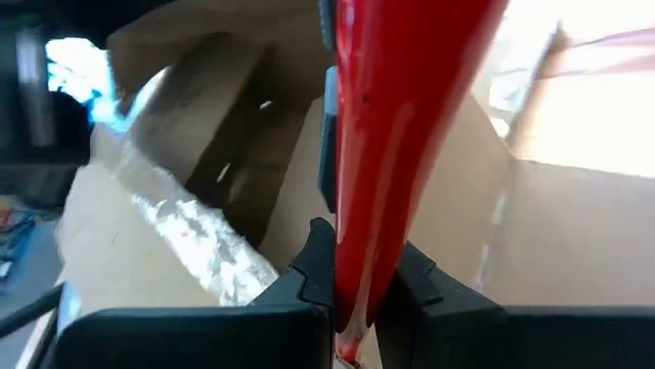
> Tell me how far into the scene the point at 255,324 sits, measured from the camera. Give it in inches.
About 1.4 inches
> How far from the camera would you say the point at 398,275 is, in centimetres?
About 7.0 centimetres
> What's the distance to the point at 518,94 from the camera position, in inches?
About 9.3 inches
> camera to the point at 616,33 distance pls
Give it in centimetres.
About 21.5 centimetres
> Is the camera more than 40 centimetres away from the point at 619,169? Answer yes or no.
No
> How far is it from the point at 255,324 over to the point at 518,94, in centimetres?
About 26.1 centimetres
